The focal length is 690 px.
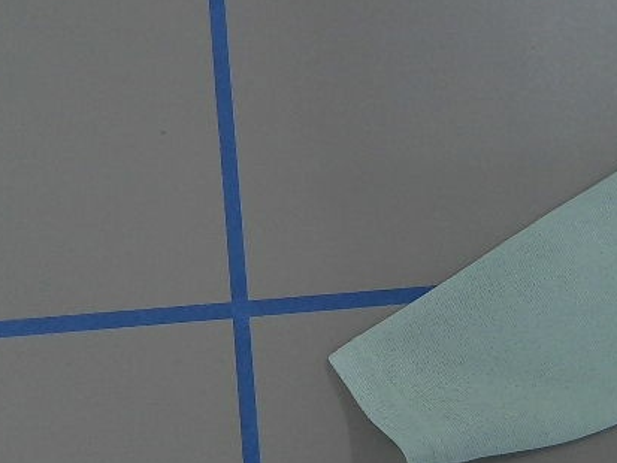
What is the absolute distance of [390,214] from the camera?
1.429 ft

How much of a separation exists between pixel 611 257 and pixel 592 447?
119mm

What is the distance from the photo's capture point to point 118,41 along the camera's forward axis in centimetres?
44.1

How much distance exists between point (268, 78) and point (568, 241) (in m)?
0.216

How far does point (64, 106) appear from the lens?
431 mm

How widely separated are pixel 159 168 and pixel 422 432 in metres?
0.222

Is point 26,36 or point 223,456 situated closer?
point 223,456

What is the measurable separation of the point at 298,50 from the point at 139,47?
0.099 metres

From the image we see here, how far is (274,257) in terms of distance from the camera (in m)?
0.425

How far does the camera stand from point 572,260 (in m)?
0.437

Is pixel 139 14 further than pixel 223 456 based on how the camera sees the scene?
Yes

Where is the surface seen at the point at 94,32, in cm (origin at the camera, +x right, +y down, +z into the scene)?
(-13.3, -12.4, 44.1)

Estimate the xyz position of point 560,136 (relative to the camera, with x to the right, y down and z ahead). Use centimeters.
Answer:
(16.4, -6.1, 45.3)

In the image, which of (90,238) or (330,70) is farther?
(330,70)

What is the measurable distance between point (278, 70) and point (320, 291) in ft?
0.468

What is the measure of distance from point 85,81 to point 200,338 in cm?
17.4

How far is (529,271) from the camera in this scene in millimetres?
434

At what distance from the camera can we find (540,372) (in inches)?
16.61

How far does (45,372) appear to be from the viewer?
1.318ft

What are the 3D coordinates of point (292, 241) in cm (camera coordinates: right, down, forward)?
(-1.0, 0.6, 42.7)

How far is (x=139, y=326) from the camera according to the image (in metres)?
0.411
